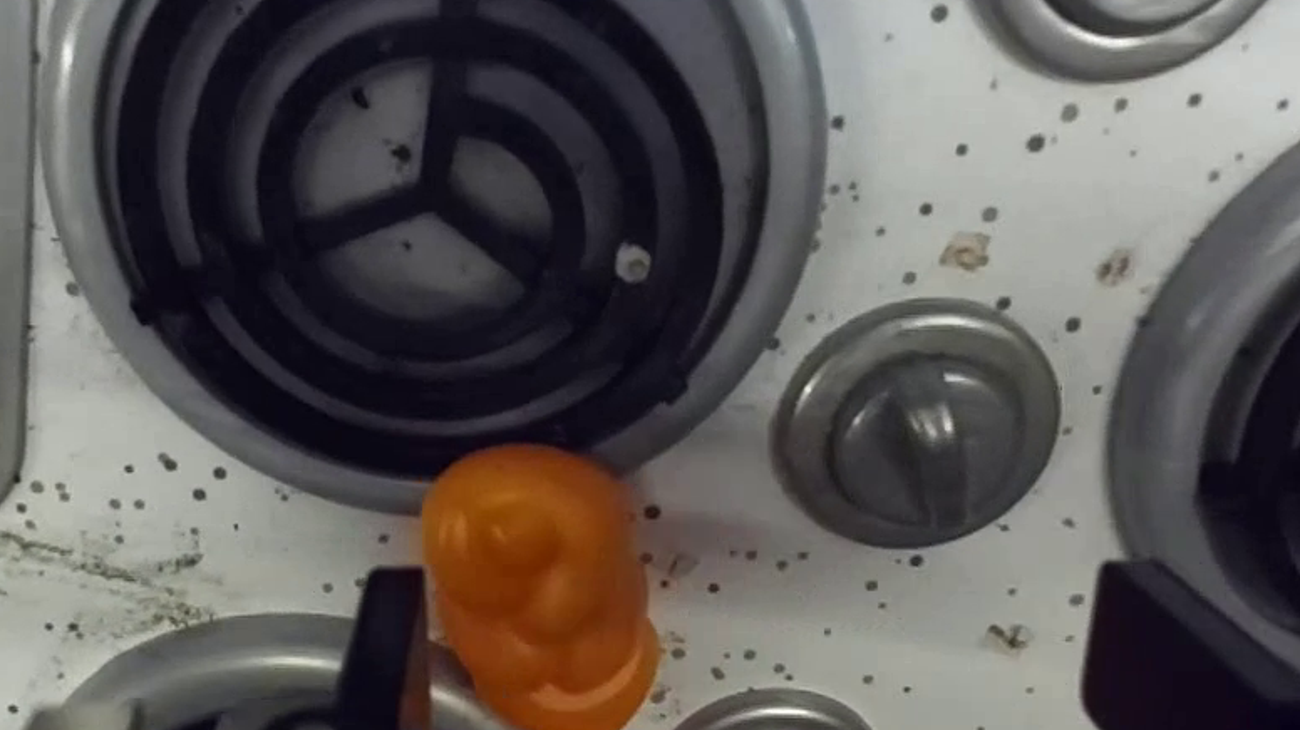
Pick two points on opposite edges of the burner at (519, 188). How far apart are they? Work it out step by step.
Physical span ≈ 13.5 cm
Endpoints: (52, 188), (818, 188)
Span in pixels = 818 - 52 = 766 px
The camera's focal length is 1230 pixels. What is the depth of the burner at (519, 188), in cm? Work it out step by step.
Distance from the camera = focal length * physical span / span in pixels = 1230 * 13.5 / 766 = 21.7 cm
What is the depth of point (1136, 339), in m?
0.232
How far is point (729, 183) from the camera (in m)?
0.214
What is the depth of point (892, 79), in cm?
21.3
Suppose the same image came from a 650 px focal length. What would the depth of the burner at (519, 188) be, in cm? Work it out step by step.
Distance from the camera = focal length * physical span / span in pixels = 650 * 13.5 / 766 = 11.5 cm
